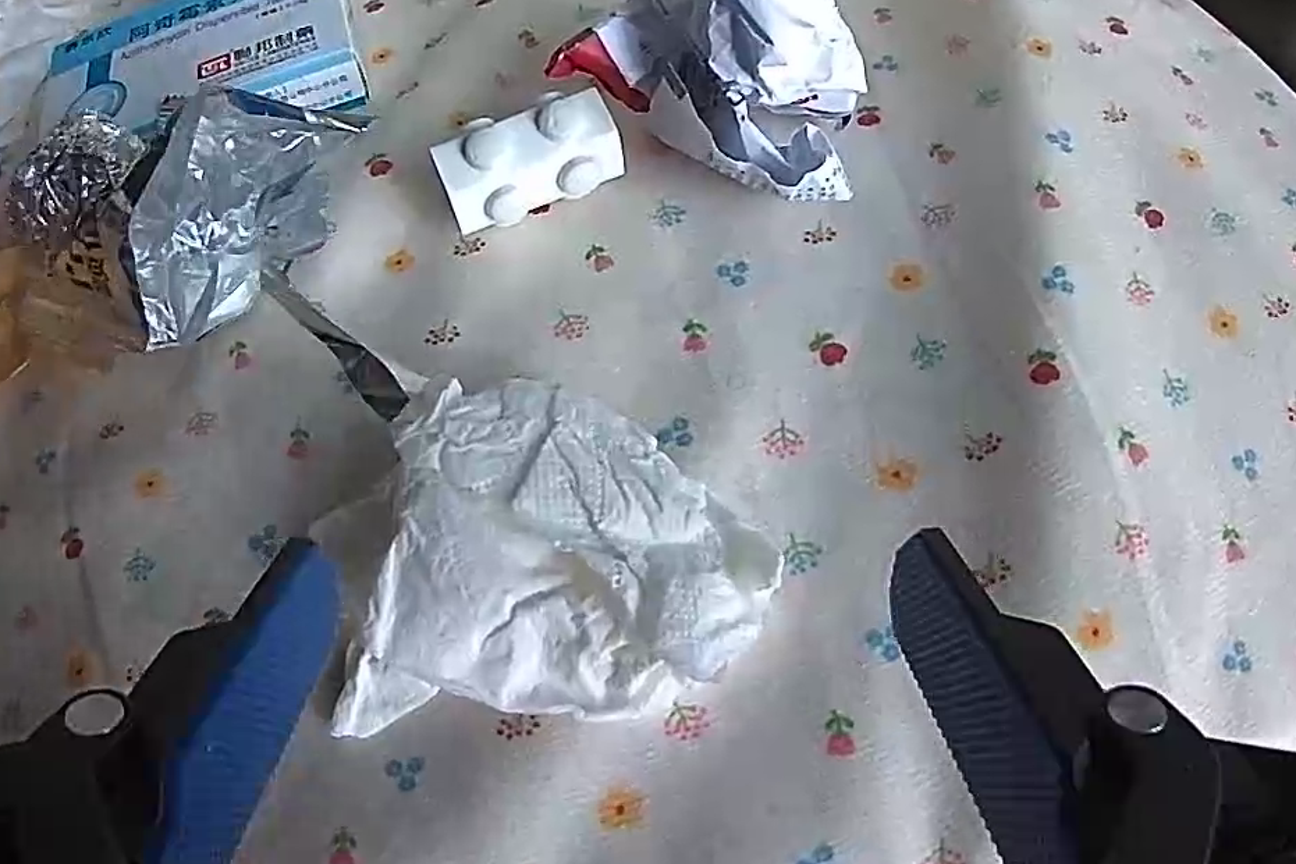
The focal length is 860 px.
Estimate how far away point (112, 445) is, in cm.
18.3
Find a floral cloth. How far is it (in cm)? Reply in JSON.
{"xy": [1100, 333], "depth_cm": 15.8}
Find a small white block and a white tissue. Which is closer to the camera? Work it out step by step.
Small white block: pixel (529, 173), depth ≈ 19.0 cm
White tissue: pixel (557, 555), depth ≈ 13.9 cm
Compare the depths: 13.9 < 19.0
Closer to the camera: white tissue
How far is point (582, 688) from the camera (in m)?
0.136
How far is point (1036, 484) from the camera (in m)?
0.145
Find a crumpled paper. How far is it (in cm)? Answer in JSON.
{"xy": [752, 41], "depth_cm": 16.7}
